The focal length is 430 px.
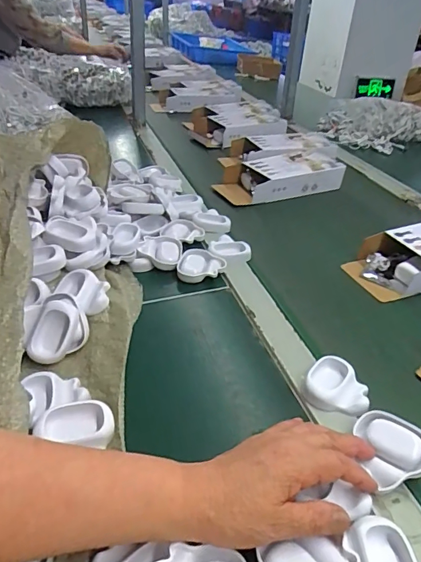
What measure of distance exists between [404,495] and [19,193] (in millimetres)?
461

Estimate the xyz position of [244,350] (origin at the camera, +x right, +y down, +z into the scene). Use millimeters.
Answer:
(37, 74, 473)

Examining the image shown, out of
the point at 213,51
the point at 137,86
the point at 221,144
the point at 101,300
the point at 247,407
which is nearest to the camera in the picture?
the point at 247,407

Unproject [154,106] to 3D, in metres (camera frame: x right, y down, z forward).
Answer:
(-0.158, -0.502, 1.209)

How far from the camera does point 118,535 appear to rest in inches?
11.47

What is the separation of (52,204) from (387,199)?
23.50 inches

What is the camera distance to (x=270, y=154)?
2.699ft

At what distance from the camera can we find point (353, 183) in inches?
33.48

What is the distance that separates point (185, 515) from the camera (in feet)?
0.96

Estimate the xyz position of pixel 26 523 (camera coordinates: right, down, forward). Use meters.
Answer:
(-0.107, 0.141, 0.273)

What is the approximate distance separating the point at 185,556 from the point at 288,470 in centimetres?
8.7

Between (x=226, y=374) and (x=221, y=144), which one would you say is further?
(x=221, y=144)

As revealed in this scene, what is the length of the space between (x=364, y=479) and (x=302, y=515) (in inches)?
2.38

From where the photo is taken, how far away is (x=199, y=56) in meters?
1.91

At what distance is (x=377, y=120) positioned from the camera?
103.8 centimetres

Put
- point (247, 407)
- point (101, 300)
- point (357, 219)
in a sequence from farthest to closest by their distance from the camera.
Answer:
point (357, 219), point (101, 300), point (247, 407)

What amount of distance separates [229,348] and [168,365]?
0.07 meters

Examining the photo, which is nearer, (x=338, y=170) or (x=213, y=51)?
(x=338, y=170)

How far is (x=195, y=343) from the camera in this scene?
47.8 centimetres

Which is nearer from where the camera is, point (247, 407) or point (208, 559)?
point (208, 559)

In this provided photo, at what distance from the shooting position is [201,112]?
109.2 cm

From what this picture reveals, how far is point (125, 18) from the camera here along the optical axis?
236.6 centimetres

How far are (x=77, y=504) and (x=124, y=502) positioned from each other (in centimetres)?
2.8
